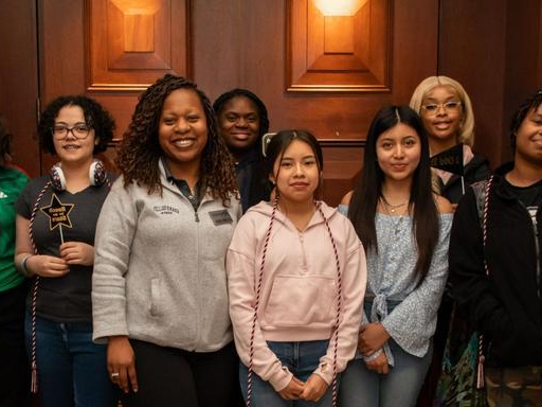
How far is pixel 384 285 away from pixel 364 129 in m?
1.52

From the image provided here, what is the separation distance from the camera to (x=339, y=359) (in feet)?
7.71

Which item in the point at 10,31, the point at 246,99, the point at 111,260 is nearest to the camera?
the point at 111,260

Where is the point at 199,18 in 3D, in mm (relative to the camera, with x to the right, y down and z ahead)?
(-323, -838, 3833)

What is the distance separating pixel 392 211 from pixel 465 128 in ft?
2.65

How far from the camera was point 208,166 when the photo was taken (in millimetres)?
2524

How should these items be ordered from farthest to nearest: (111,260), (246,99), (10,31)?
(10,31) → (246,99) → (111,260)

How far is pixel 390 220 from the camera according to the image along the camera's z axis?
99.6 inches

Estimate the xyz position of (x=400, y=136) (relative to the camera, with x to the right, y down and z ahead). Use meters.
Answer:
(0.39, -0.20, 2.52)

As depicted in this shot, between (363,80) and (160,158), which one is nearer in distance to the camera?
(160,158)

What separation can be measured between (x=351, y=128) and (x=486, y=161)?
3.01 ft

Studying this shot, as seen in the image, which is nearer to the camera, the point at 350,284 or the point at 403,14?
the point at 350,284

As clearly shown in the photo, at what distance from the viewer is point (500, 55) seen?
384 centimetres

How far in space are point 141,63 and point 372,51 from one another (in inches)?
41.5

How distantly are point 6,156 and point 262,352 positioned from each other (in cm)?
128

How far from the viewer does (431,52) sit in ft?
12.7

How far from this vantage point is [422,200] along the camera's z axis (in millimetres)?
2533

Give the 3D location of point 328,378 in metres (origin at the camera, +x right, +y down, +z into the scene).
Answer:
(0.16, 0.49, 2.34)

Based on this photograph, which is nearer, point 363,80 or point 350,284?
point 350,284

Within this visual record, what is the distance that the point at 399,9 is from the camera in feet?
12.5

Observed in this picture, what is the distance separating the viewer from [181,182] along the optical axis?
2482 millimetres

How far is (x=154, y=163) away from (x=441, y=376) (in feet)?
3.63

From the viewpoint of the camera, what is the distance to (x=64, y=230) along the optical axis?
104 inches
